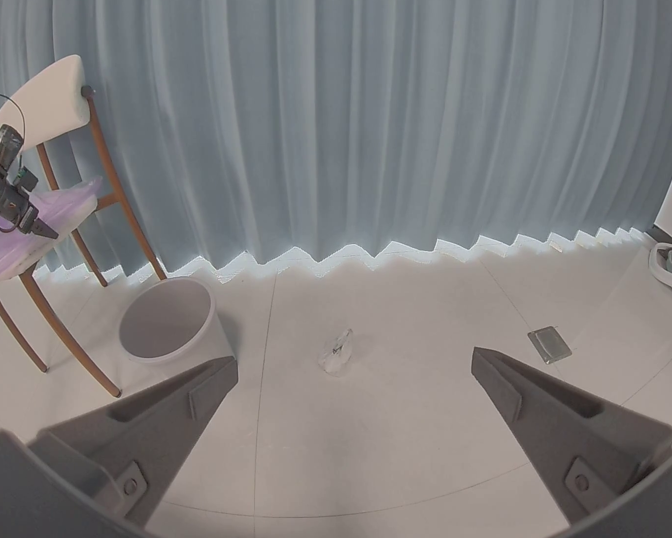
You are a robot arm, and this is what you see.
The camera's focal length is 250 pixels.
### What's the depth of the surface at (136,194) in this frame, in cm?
67.1 centimetres.

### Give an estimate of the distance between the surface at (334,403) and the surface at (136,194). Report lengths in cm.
82.2 centimetres.

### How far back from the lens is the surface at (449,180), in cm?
75.0 centimetres.

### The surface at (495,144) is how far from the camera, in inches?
25.4 inches.

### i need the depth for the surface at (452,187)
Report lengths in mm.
766 millimetres.

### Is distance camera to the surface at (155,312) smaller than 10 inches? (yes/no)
No.

